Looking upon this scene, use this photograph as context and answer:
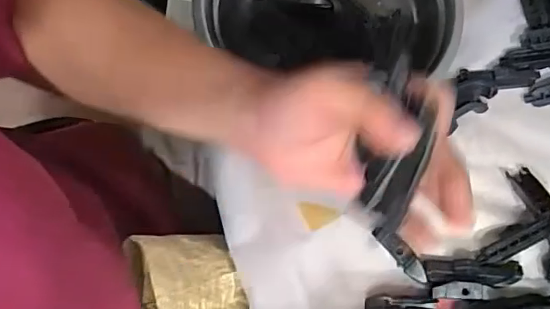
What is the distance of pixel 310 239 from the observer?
0.38m

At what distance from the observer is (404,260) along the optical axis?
369 millimetres

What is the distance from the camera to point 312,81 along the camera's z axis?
0.827 ft

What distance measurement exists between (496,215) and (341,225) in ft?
0.41

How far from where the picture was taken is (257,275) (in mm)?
393

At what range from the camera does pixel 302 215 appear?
38.0cm

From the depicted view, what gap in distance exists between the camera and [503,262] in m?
0.36

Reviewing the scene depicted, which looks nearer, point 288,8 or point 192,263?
point 192,263

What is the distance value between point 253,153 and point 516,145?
0.23 m

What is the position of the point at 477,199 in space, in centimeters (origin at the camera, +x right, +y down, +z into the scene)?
(16.1, 3.6, 38.1)

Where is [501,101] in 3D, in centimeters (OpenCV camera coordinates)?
(19.6, -4.5, 40.5)

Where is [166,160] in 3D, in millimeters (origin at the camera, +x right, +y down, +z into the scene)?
(-97, 4, 500)

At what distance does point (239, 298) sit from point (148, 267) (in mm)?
83

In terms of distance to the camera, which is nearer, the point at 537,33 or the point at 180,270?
the point at 180,270

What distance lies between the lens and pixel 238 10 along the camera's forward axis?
0.44 metres

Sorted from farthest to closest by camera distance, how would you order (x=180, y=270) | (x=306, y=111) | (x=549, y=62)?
1. (x=549, y=62)
2. (x=180, y=270)
3. (x=306, y=111)

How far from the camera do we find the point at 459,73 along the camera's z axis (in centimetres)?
40.8

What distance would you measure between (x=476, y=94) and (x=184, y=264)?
263 millimetres

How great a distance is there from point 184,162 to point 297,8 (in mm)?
183

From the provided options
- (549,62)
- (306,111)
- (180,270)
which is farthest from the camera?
(549,62)

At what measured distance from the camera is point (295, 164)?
11.56 inches

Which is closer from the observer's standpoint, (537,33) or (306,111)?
(306,111)

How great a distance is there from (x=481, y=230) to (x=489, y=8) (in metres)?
0.21
